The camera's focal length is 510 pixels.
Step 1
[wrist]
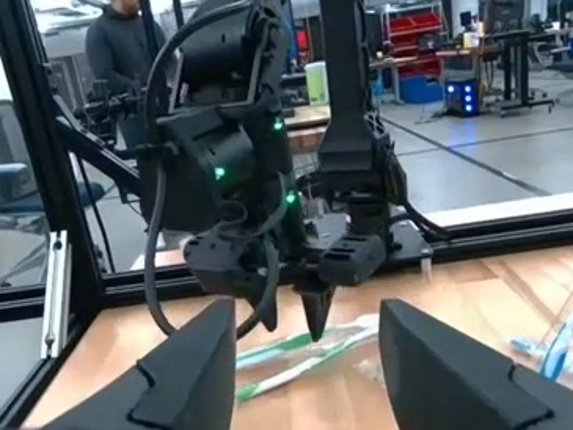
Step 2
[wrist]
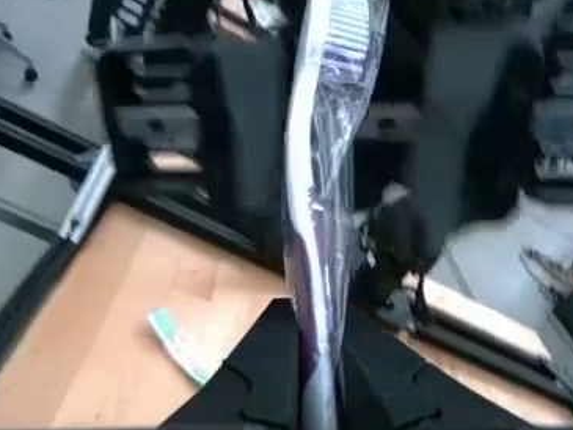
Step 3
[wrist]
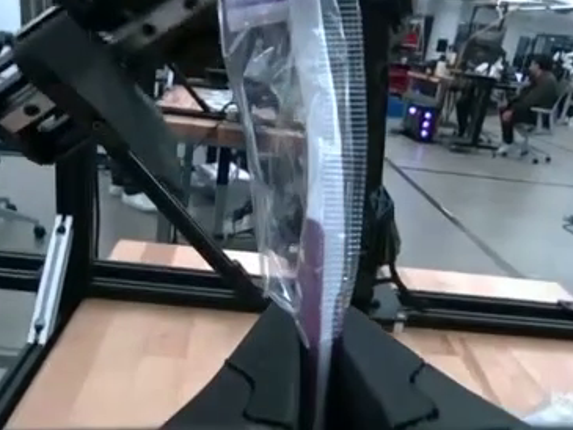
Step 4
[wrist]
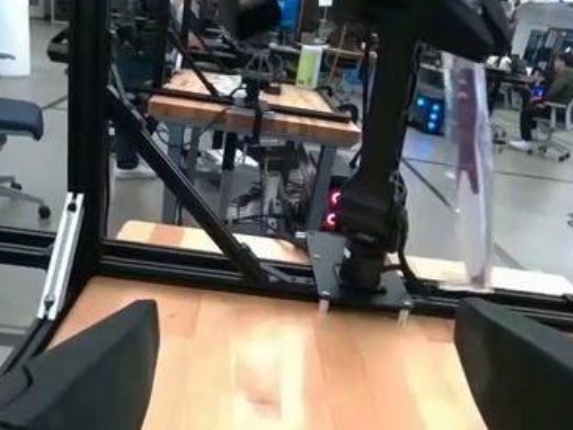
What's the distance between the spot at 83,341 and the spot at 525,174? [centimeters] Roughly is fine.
My estimate is 578 cm.

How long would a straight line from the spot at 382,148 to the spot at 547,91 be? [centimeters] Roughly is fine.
My estimate is 597 cm.

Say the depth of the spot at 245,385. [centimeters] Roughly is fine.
It's roughly 49 cm from the lens.

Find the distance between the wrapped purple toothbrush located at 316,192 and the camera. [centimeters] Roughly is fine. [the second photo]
It's 11 cm away.

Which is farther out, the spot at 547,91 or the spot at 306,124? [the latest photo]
The more distant is the spot at 547,91.

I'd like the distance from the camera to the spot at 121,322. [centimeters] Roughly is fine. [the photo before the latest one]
I'd estimate 59 cm.

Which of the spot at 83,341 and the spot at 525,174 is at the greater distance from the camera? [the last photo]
The spot at 525,174 is more distant.

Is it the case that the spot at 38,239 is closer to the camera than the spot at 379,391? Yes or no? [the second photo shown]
No.

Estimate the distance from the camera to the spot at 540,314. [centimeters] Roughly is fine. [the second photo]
346 cm, roughly.

